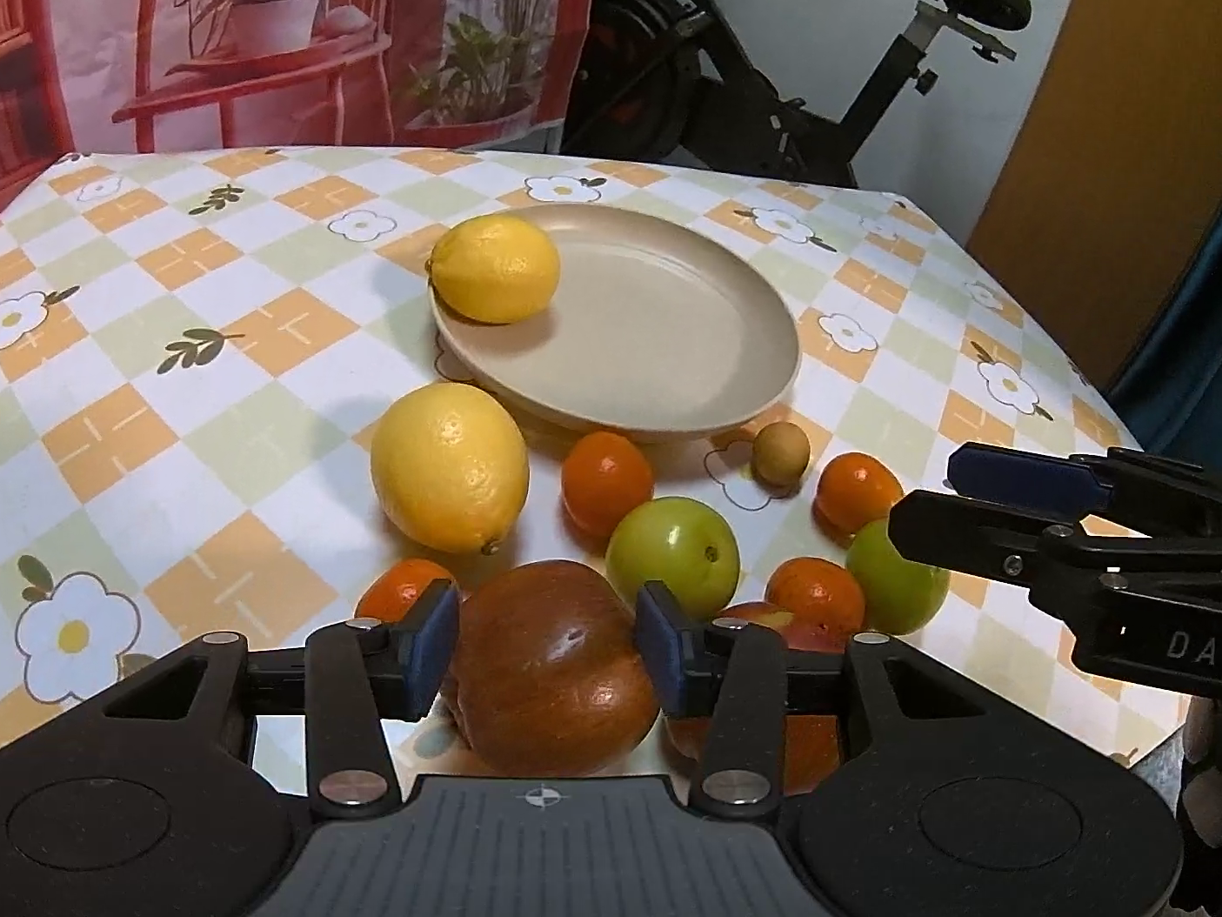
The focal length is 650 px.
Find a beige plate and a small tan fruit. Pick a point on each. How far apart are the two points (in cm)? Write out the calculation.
Beige plate: at (645, 342), depth ≈ 34.1 cm
Small tan fruit: at (780, 452), depth ≈ 27.7 cm
Difference in the image plane ≈ 7.7 cm
Depth difference = 34.1 - 27.7 = 6.4 cm
Distance = √(difference in the image plane² + depth difference²) = √(7.7² + 6.4²) = 10.0 cm
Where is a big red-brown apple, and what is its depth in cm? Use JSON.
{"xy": [558, 681], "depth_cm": 14.6}
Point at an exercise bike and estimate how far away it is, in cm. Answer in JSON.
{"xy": [731, 71], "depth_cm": 113.8}
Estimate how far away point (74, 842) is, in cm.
4.2
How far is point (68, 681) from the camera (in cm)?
17.7
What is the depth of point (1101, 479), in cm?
15.5
